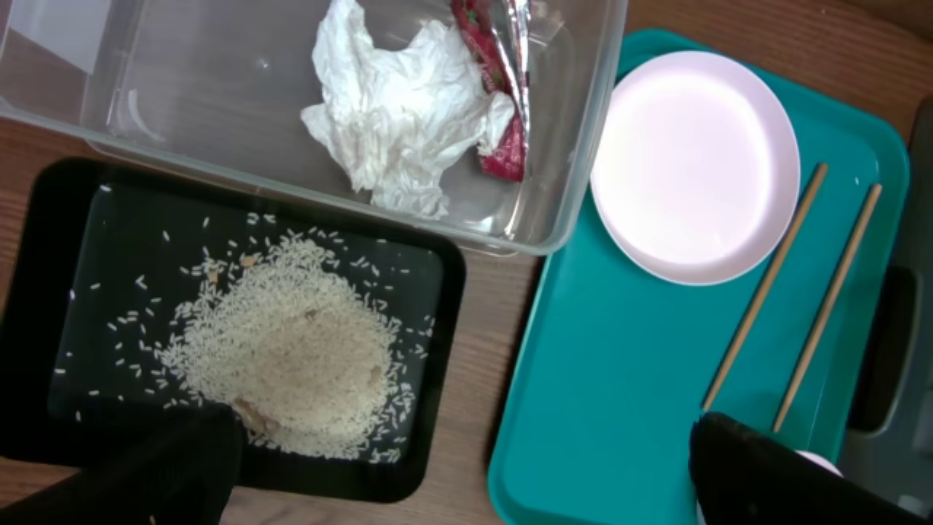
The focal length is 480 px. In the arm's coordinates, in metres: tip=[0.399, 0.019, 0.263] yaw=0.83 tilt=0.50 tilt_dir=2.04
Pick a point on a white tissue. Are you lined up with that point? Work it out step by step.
White tissue: at (406, 111)
Spot straight below the gripper: (399, 310)
Gap right in the image ≈ 0.001 m
Gap up in the image ≈ 0.140 m
Image right, in the arm's axes = (cos(yaw), sin(yaw)) = (cos(0.83), sin(0.83)) = (0.675, 0.738)
Image up, in the arm's axes = (-sin(yaw), cos(yaw)) = (-0.738, 0.675)
Move = gap right × image right + gap up × image up = 0.001 × (0.675, 0.738) + 0.140 × (-0.738, 0.675) = (-0.103, 0.095) m
Target = tip + move = (0.399, 0.019) + (-0.103, 0.095) = (0.296, 0.114) m
Distance to move = √((-0.103)² + 0.095²) = 0.140 m
Lined up (within 0.02 m)? 0.140 ≥ 0.02, so no
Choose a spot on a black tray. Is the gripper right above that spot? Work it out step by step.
Black tray: at (69, 254)
Spot straight below the gripper: (399, 310)
Gap right in the image ≈ -0.222 m
Gap up in the image ≈ 0.040 m
Image right, in the arm's axes = (cos(yaw), sin(yaw)) = (cos(0.83), sin(0.83)) = (0.675, 0.738)
Image up, in the arm's axes = (-sin(yaw), cos(yaw)) = (-0.738, 0.675)
Move = gap right × image right + gap up × image up = -0.222 × (0.675, 0.738) + 0.040 × (-0.738, 0.675) = (-0.179, -0.137) m
Target = tip + move = (0.399, 0.019) + (-0.179, -0.137) = (0.220, -0.118) m
Distance to move = √((-0.179)² + (-0.137)²) = 0.225 m
Lined up (within 0.02 m)? 0.225 ≥ 0.02, so no
